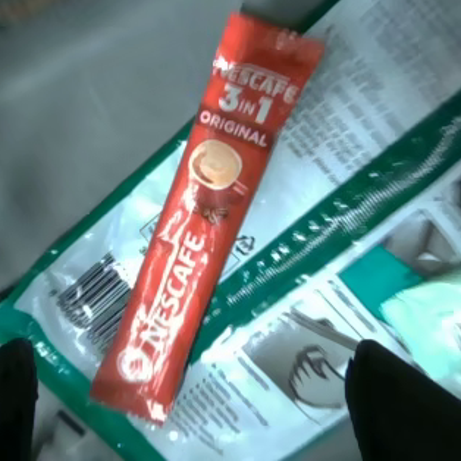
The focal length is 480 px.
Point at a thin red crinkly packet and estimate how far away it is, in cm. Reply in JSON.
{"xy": [266, 59], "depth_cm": 15.8}
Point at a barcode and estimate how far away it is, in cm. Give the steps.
Position in the image: (93, 300)
Edge pixels: (80, 277), (119, 319)
Size in pixels = √((119 − 80)² + (319 − 277)²) = 57 px
Physical size ≈ 2.3 cm
Depth = focal length × physical size / size in pixels = 480 × 2.3 / 57 = 19.4 cm
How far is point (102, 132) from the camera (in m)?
0.182
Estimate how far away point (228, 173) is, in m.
0.164
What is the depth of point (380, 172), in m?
0.169
